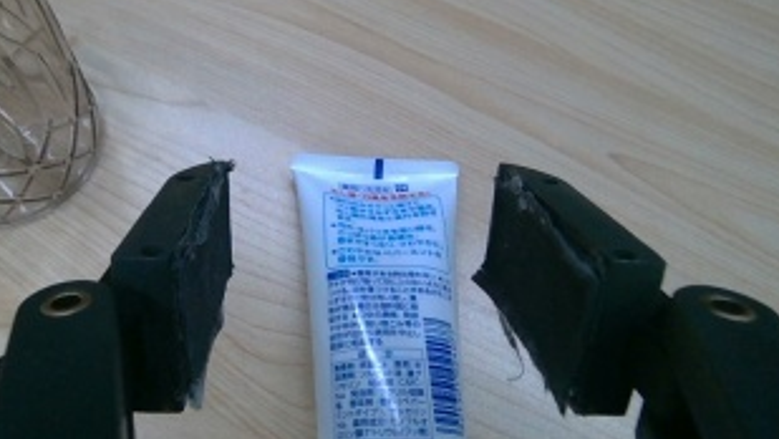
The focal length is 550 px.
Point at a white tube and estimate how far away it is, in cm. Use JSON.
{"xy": [392, 311], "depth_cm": 15.9}
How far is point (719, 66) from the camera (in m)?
0.24
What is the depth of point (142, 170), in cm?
20.8
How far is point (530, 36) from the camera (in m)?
0.24
